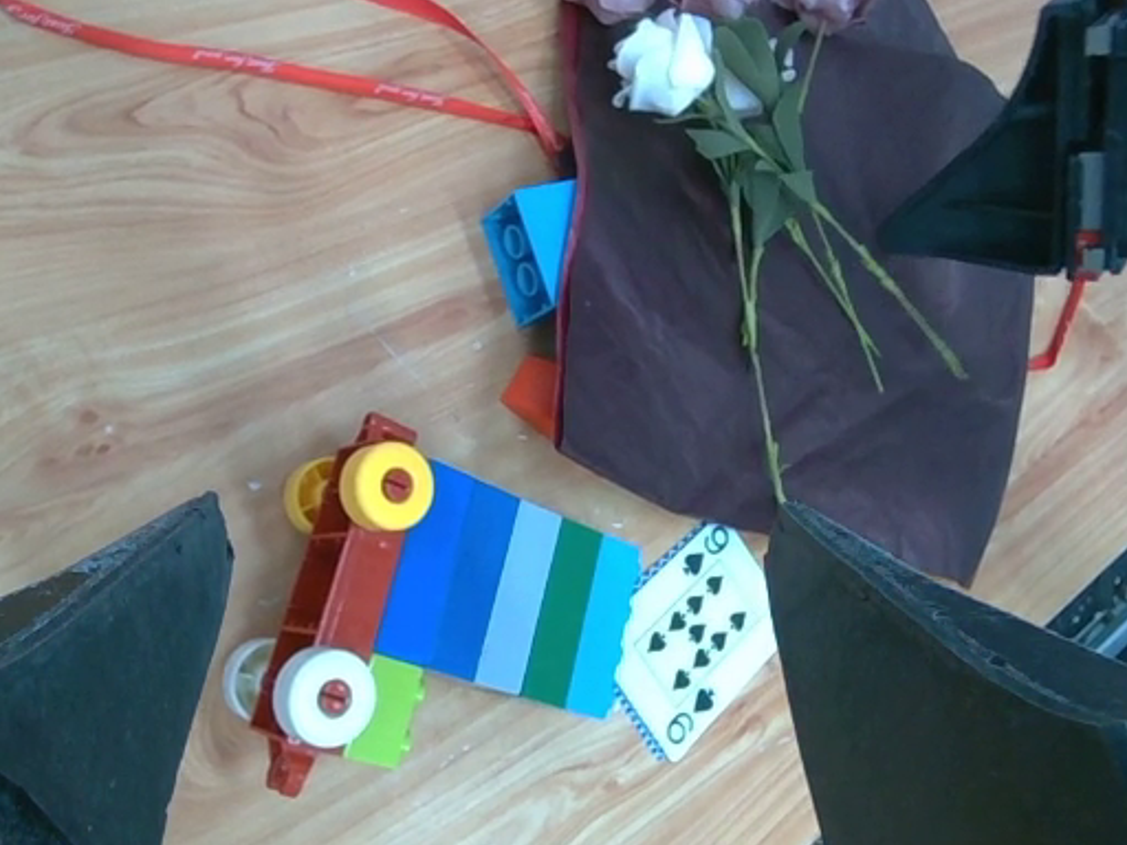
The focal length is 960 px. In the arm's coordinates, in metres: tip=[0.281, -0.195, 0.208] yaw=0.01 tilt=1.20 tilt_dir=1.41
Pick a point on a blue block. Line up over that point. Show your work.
Blue block: pixel (531, 247)
Going straight down, the gripper lands at: (257, 601)
Error right in the picture ≈ 0.088 m
Error up in the picture ≈ 0.135 m
Picture right, in the arm's axes = (cos(yaw), sin(yaw)) = (cos(0.01), sin(0.01)) = (1.000, 0.010)
Picture up, in the arm's axes = (-sin(yaw), cos(yaw)) = (-0.010, 1.000)
Move = error right * picture right + error up * picture up = 0.088 * (1.000, 0.010) + 0.135 * (-0.010, 1.000) = (0.087, 0.136) m
Target = tip + move = (0.281, -0.195) + (0.087, 0.136) = (0.368, -0.059) m
Distance to move = sqrt(0.087^2 + 0.136^2) = 0.161 m
Lined up to begin with (within 0.02 m)? 0.161 >= 0.02, so no
